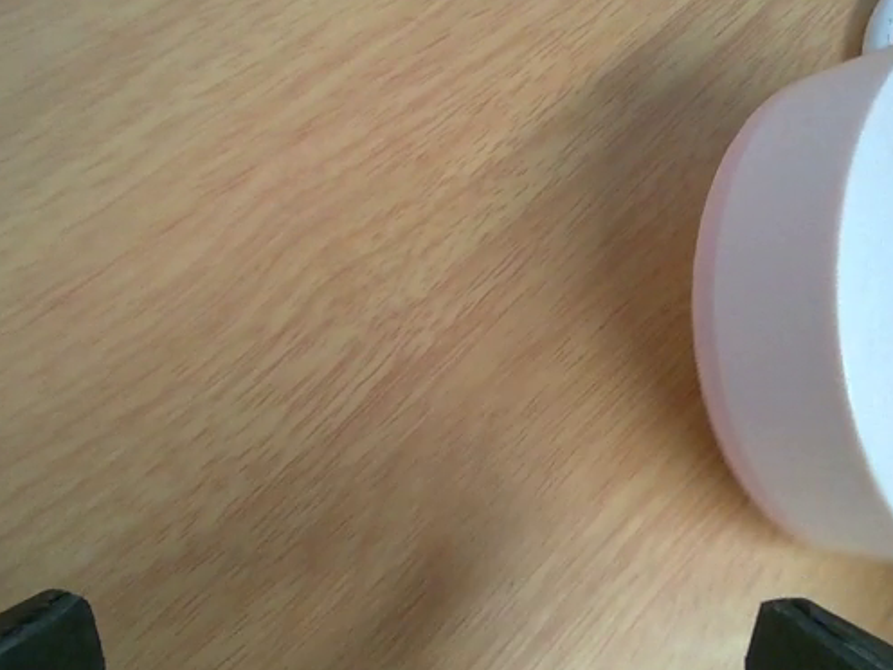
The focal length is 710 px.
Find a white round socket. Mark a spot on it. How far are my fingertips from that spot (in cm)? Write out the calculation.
Where the fingertips would meet: at (425, 635), depth: about 9.5 cm
White round socket: at (848, 350), depth: about 10.7 cm
Ahead = object depth - fingertip depth = 10.7 - 9.5 = 1.2 cm
Right of the fingertips: about 6.5 cm
Down from the fingertips: about -3.9 cm
Distance = sqrt(ahead^2 + right^2 + down^2) = sqrt(1.2^2 + 6.5^2 + (-3.9)^2) = 7.7 cm
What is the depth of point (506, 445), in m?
0.143
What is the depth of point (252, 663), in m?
0.125
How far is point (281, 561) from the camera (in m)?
0.129
